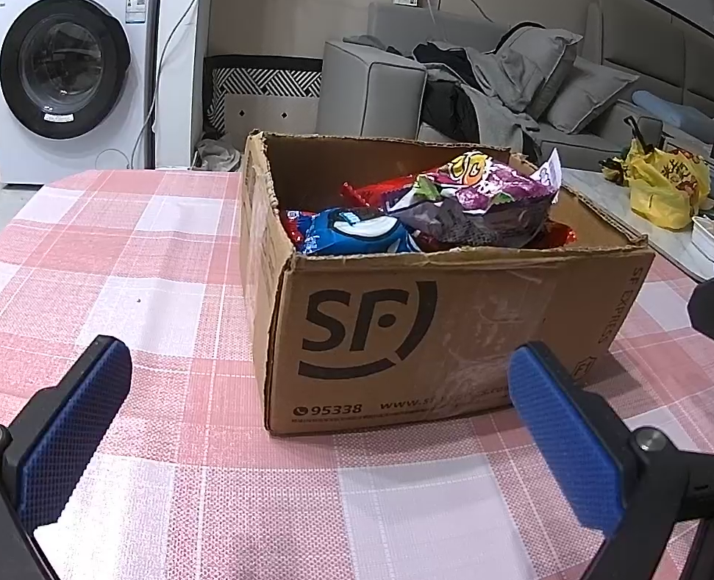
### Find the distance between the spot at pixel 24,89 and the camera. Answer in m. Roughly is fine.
Roughly 1.57 meters

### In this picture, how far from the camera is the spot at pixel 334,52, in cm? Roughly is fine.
Roughly 231 centimeters

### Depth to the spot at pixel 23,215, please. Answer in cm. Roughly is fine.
Roughly 46 centimeters

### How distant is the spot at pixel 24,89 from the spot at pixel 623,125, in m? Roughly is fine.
Roughly 3.36 meters

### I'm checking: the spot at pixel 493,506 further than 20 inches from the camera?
No

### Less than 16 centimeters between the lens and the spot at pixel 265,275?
No

